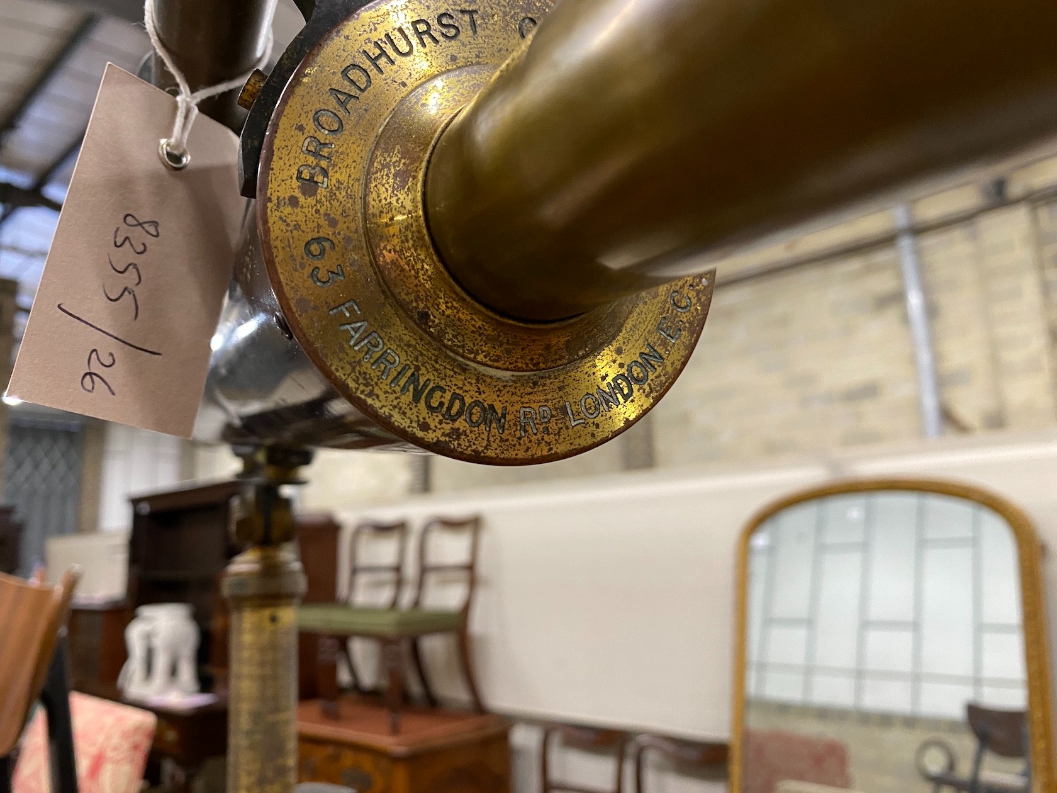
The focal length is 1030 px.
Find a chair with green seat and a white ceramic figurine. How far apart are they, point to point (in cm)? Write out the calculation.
Chair with green seat: at (410, 618), depth ~ 365.7 cm
White ceramic figurine: at (161, 651), depth ~ 443.2 cm
Offset in the image plane ~ 120.5 cm
Depth offset = 443.2 - 365.7 = 77.5 cm
Distance = sqrt(offset in the image plane**2 + depth offset**2) = sqrt(120.5**2 + 77.5**2) = 143.3 cm
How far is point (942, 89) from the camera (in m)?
1.14
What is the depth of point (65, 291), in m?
1.40
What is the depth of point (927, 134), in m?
1.15
